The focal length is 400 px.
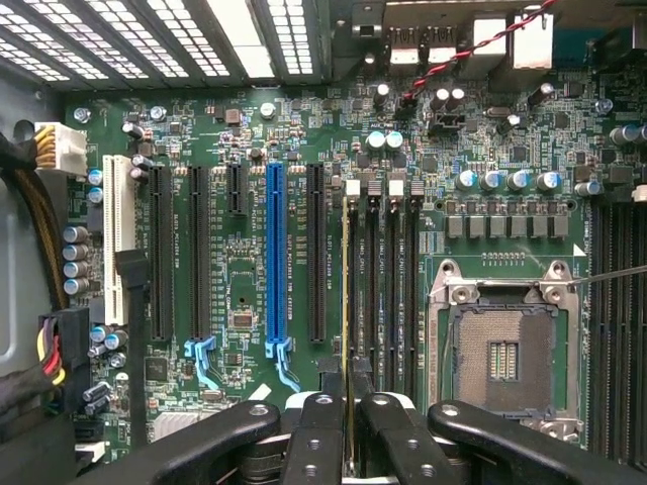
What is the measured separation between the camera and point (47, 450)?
0.18m

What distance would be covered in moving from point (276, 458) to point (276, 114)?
167 mm

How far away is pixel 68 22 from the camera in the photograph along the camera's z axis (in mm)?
148

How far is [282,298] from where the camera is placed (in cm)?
20.3

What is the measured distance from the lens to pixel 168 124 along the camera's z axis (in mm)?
212

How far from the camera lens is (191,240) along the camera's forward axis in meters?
0.20

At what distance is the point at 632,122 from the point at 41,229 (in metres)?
0.31

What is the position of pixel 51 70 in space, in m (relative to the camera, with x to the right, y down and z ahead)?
(-0.129, -0.085, 0.188)

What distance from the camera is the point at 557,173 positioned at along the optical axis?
0.641ft

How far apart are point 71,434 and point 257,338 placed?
0.10 meters

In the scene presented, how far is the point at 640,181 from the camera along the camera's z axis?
0.650ft

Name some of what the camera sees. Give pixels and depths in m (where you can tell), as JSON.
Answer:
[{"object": "motherboard", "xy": [243, 294], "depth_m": 0.212}, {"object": "ram", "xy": [346, 302]}]

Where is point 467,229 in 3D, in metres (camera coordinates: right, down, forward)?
(0.074, -0.009, 0.202)

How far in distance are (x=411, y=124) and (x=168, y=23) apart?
0.397ft

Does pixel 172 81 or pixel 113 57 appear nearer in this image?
pixel 113 57

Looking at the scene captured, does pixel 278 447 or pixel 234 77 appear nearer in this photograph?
pixel 278 447

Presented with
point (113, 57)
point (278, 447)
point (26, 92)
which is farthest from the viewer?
point (26, 92)

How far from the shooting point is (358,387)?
12.8cm
